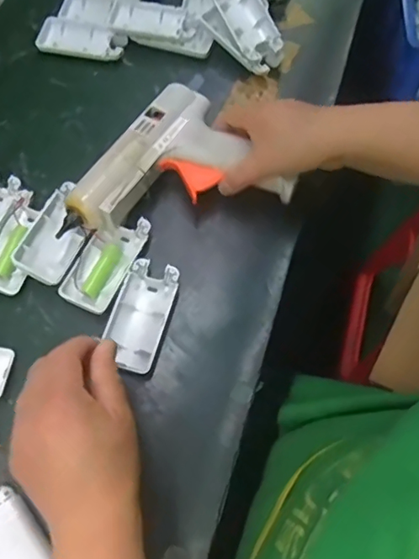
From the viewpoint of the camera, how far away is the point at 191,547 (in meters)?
0.380

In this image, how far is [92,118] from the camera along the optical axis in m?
0.544

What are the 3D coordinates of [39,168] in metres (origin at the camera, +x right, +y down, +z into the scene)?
(-0.167, -0.110, 0.512)

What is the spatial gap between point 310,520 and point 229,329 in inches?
6.17

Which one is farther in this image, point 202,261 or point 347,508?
point 202,261

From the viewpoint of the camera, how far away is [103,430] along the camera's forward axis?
0.326m

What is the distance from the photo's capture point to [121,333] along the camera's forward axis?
0.440 metres

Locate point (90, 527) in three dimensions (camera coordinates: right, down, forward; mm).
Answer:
(-69, 143, 307)

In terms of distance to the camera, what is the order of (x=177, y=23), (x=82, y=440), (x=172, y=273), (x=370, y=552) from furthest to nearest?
(x=177, y=23) → (x=172, y=273) → (x=82, y=440) → (x=370, y=552)

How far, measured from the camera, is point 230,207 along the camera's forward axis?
1.603 ft

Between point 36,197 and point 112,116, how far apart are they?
0.410ft

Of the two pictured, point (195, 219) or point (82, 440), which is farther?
point (195, 219)

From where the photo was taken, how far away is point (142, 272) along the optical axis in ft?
1.498

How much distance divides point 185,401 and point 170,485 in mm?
63

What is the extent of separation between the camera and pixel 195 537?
38.3 cm

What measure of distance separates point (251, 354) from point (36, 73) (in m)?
0.387

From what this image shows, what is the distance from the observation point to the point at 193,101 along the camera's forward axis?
20.04 inches

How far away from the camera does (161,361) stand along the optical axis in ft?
1.427

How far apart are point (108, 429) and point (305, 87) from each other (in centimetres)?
40.7

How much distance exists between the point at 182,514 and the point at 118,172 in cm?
27.9

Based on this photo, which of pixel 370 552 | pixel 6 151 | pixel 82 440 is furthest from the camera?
pixel 6 151

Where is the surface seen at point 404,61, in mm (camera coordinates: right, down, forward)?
(410, -459, 1091)

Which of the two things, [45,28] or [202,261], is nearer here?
[202,261]
